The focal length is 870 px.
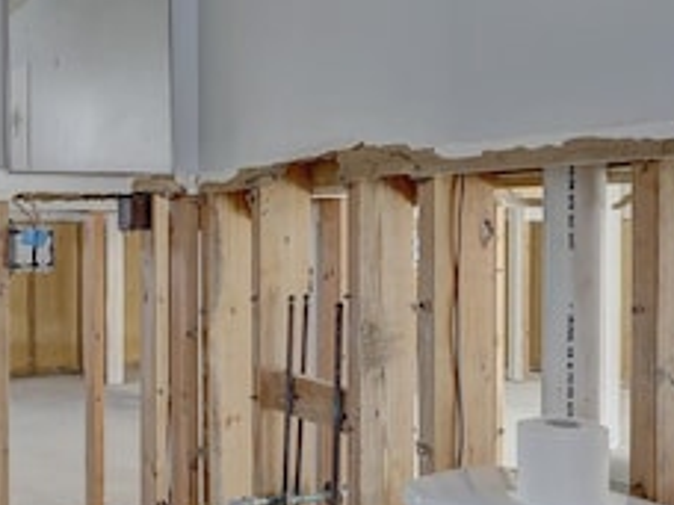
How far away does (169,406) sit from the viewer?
245cm

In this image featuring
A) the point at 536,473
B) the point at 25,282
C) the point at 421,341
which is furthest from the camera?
the point at 25,282

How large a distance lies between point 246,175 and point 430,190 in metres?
0.55

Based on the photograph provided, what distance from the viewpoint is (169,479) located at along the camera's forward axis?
2.45m

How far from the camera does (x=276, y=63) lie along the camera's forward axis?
2125 mm

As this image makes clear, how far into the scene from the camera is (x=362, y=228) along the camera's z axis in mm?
1780

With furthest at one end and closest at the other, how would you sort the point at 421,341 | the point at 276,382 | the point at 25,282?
the point at 25,282 → the point at 276,382 → the point at 421,341

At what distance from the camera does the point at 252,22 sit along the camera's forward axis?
2.19 meters

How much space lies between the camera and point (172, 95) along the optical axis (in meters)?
2.35

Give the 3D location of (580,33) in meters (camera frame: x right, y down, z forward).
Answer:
(0.37, -0.35, 1.49)

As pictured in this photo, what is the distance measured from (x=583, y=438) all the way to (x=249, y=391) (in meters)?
1.15

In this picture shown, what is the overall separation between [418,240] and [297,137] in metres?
0.45

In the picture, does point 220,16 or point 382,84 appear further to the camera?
point 220,16

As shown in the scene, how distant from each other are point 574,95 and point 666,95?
0.48 feet

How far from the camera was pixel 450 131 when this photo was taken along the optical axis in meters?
1.70

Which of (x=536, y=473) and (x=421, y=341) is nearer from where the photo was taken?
(x=536, y=473)

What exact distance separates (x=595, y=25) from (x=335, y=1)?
642 millimetres

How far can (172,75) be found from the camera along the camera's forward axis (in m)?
2.35

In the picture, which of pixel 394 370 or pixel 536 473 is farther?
pixel 394 370

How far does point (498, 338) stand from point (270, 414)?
28.6 inches

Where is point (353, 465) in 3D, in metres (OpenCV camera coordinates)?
(0.02, 0.43, 1.82)

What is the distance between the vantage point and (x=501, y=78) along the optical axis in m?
1.60

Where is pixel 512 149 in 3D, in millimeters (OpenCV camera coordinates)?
(274, -174, 1531)
